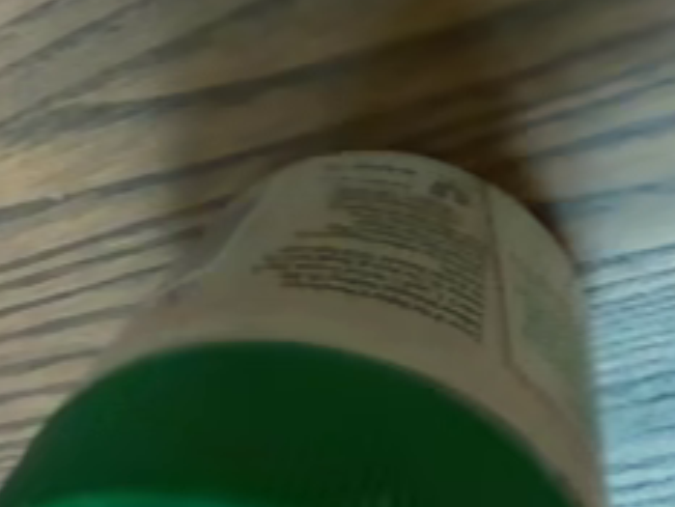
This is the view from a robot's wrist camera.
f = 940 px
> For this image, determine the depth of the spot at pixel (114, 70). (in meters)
0.151
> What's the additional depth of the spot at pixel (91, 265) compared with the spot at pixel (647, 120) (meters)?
0.030
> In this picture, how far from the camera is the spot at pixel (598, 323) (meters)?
0.152
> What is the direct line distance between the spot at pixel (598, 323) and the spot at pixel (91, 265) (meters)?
0.087
